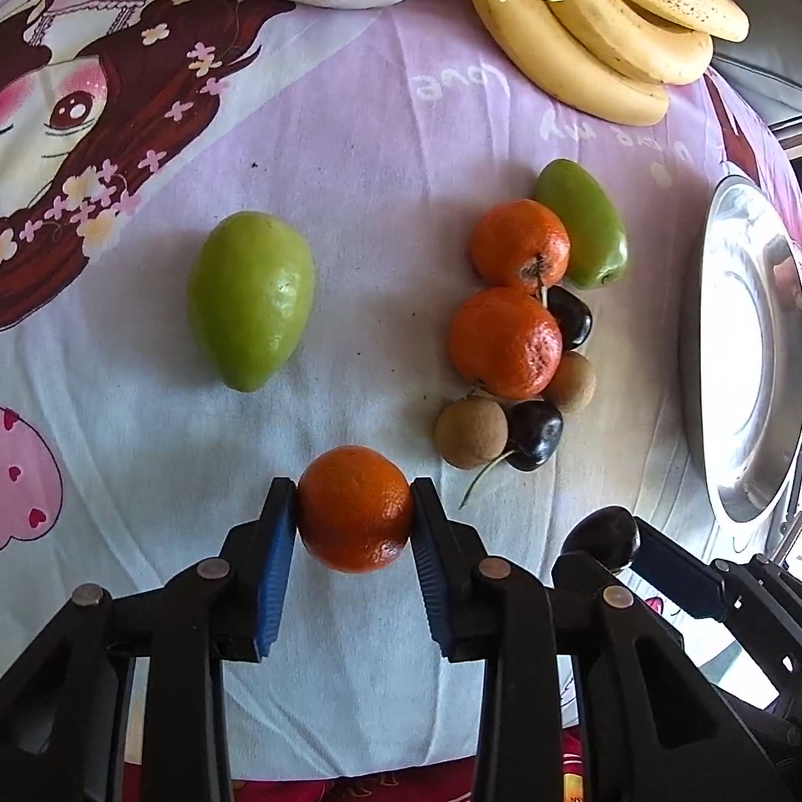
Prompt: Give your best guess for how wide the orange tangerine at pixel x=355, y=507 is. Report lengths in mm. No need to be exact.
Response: About 31mm.

